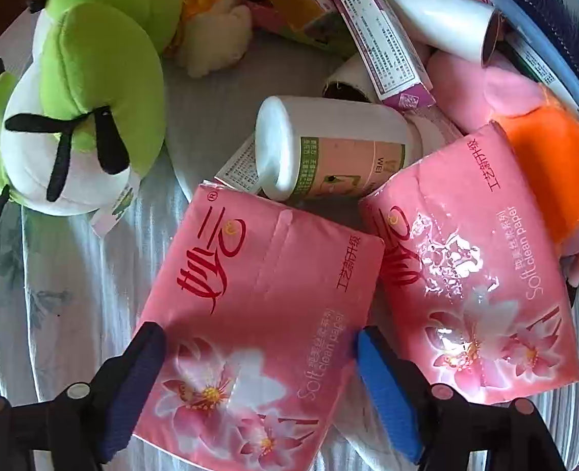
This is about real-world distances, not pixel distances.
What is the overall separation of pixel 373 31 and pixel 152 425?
0.215 metres

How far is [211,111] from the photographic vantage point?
0.598 ft

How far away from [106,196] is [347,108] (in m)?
0.114

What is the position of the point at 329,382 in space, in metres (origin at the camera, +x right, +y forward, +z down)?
(0.016, 0.107, 0.054)

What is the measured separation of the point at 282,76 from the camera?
197 mm

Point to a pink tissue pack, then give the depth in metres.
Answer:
(259, 335), 0.109 metres

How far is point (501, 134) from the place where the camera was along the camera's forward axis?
102 mm

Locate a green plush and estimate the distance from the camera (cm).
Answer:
(85,90), 8.5 cm

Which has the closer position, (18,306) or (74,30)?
(74,30)

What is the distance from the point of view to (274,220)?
0.399 feet

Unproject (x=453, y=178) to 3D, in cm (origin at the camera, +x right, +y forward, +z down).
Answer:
(6.6, 11.3, -2.3)

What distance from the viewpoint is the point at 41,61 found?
76 millimetres

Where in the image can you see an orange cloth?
[565, 171]

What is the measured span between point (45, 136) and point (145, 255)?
0.280 feet

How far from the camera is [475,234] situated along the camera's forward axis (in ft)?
0.348

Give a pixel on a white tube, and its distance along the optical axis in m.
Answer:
[437,16], 0.137 m

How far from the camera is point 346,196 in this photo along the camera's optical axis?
0.469 feet

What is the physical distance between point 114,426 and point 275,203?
0.098 m

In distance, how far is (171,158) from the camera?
0.171 m

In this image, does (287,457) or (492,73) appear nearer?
(287,457)

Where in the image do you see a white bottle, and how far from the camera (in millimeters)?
[330,151], 124 millimeters
